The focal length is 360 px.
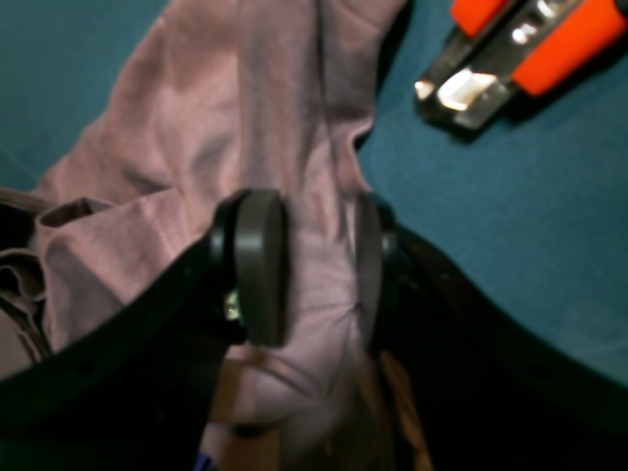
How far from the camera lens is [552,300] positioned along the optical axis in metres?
0.094

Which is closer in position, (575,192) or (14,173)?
(575,192)

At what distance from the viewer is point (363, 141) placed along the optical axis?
0.104 meters

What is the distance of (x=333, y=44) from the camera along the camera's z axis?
0.321 feet

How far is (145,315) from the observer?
6.7 centimetres

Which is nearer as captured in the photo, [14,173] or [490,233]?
[490,233]

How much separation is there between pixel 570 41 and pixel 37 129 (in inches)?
11.47

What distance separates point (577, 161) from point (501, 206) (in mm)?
20

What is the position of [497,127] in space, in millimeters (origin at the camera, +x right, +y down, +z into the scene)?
(48, -28, 93)

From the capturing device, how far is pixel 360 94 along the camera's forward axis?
99 millimetres

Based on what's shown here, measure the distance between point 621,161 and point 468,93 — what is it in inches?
1.48

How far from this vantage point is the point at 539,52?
78mm

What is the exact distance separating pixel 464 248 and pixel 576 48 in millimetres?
53

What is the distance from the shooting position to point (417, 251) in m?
0.084

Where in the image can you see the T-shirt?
(236, 98)

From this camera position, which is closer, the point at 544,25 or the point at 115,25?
the point at 544,25

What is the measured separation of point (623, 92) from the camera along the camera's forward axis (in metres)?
0.079

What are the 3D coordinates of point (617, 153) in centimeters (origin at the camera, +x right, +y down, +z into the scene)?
(7.0, -1.9, 8.1)
